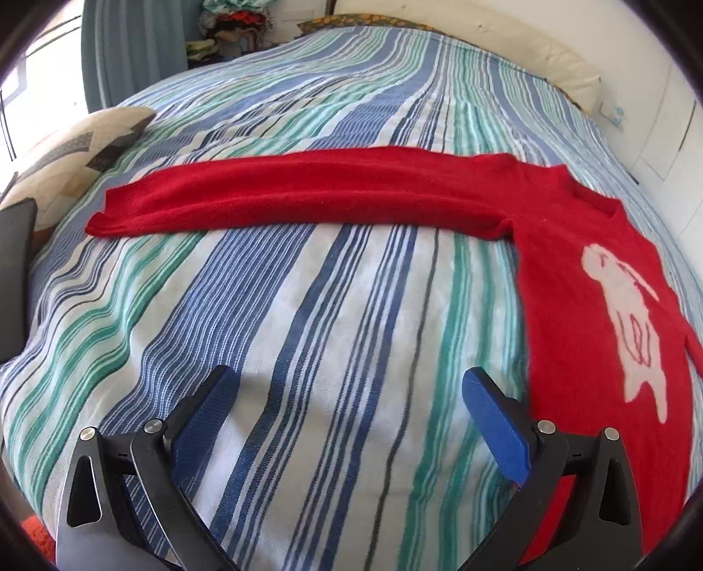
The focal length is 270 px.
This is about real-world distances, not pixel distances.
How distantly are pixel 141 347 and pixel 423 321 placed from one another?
0.146 metres

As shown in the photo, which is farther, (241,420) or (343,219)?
(343,219)

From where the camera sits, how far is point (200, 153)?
216mm

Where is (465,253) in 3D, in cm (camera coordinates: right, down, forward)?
(7.7, -2.4, 16.7)

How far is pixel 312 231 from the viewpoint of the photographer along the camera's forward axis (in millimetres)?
162

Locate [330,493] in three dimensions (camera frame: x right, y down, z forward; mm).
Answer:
(-7, 78, 83)

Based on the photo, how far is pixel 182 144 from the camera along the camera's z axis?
23.0cm

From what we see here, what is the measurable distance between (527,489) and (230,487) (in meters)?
0.100

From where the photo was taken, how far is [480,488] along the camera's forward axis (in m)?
0.087

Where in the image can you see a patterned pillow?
(66,149)

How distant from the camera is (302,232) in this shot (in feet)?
0.525

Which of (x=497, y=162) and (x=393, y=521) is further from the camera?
(x=497, y=162)

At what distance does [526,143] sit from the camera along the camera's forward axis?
0.361 meters

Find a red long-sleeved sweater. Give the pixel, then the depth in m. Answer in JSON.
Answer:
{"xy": [571, 272], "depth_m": 0.159}

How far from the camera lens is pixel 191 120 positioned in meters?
0.275

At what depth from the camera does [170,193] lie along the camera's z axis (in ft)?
0.528

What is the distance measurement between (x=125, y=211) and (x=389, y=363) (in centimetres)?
22.1

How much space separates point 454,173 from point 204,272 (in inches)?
8.43

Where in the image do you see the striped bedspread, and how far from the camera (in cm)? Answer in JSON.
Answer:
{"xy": [308, 330], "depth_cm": 12.5}

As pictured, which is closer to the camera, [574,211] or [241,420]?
[241,420]
